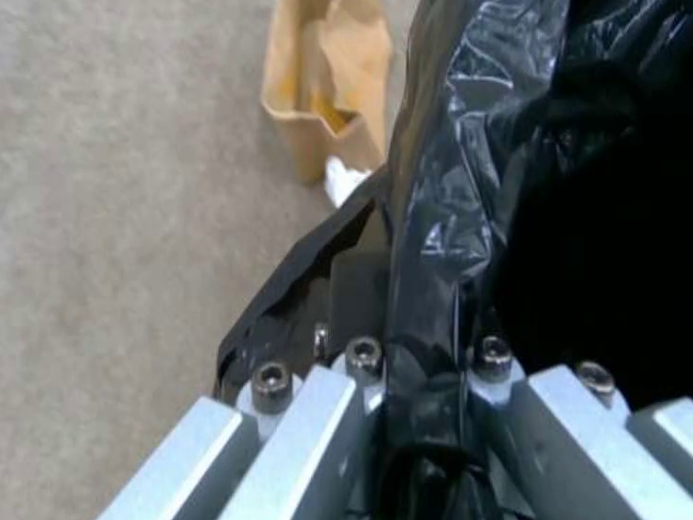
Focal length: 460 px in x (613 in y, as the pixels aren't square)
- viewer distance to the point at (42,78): 43.2 cm
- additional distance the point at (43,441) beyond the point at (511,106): 24.2 cm
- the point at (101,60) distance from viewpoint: 44.1 cm
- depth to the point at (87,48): 44.4 cm
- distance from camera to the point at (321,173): 40.3 cm
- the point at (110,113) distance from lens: 42.5 cm
